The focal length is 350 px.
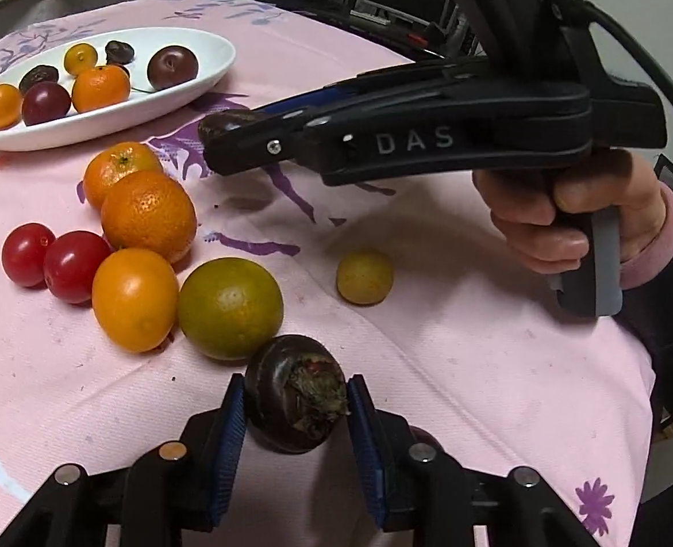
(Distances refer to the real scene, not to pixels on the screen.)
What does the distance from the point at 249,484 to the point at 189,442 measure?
0.118ft

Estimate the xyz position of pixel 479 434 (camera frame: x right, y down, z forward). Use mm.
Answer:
(63, 66, 130)

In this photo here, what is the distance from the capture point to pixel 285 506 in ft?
0.324

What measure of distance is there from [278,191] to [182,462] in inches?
6.19

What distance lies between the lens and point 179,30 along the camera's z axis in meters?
0.293

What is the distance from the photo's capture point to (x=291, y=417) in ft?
0.324

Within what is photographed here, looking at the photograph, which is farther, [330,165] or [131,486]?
[330,165]

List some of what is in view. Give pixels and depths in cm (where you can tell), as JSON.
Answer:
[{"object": "dark chestnut", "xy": [295, 401], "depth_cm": 10.0}, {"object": "plate", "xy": [208, 71]}, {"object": "yellow fruit", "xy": [364, 276], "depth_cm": 14.7}, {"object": "green citrus", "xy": [230, 307], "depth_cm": 10.8}]

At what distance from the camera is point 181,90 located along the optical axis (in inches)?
7.48

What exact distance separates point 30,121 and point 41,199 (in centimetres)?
7.5

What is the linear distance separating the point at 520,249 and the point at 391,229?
0.247 ft

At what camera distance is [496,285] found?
0.622ft

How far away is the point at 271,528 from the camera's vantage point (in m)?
0.093

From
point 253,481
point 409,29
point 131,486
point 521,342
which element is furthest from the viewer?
point 409,29

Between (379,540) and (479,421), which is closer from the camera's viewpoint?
(379,540)

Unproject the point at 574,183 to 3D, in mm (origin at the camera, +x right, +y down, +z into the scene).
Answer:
(84, -32, 101)

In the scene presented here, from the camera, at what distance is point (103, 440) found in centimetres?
9.3

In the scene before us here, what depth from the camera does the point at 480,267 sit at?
0.196 m
